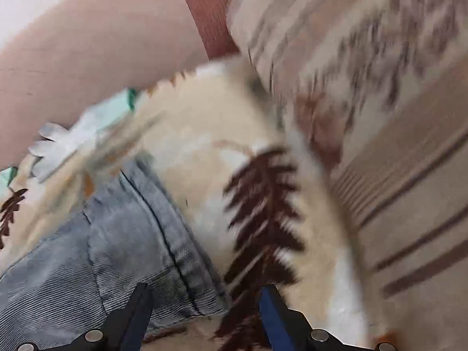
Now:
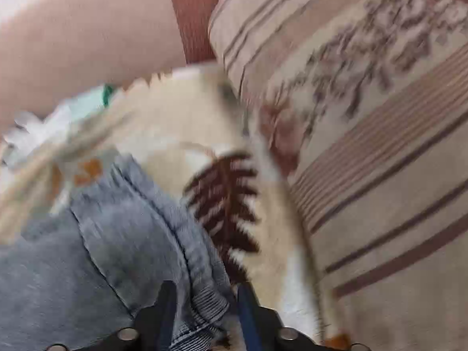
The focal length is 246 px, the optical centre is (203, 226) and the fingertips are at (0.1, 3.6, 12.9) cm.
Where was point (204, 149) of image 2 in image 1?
[240, 147]
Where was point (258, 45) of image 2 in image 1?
[283, 36]
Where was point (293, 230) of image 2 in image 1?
[340, 226]
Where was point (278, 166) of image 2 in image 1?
[320, 160]
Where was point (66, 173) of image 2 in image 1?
[98, 181]
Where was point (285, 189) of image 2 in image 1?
[329, 184]
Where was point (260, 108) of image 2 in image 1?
[295, 101]
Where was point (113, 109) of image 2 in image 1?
[140, 113]
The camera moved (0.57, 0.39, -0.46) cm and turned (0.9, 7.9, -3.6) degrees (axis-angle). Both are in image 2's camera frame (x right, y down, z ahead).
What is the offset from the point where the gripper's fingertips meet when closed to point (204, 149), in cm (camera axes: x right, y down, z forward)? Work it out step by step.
Same point in image 1: (240, 147)
Lens distortion: small
With the camera's turn undone = (240, 147) rotated by (-0.9, -7.9, 3.6) degrees = (210, 154)
Disparity in x = 210 - 204 = 6 px, too small to triangulate
Depth ≈ 18.9 cm
Right of the camera ≈ 0.1 cm
Down from the camera ≈ -6.1 cm
From the fingertips = (right, down, depth) - fingertips = (0.1, -6.1, 18.9) - (0.1, 3.6, 12.9) = (0.0, -9.7, 6.0) cm
Between the fingers? no
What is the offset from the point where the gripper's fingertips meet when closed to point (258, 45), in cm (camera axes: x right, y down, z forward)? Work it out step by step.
Same point in image 1: (283, 36)
Lens distortion: too large to triangulate
Depth ≈ 13.5 cm
Right of the camera ≈ 3.9 cm
Down from the camera ≈ -12.7 cm
From the fingertips = (right, down, depth) - fingertips = (3.9, -12.7, 13.5) - (0.1, 3.6, 12.9) = (3.8, -16.3, 0.6) cm
Between the fingers? no
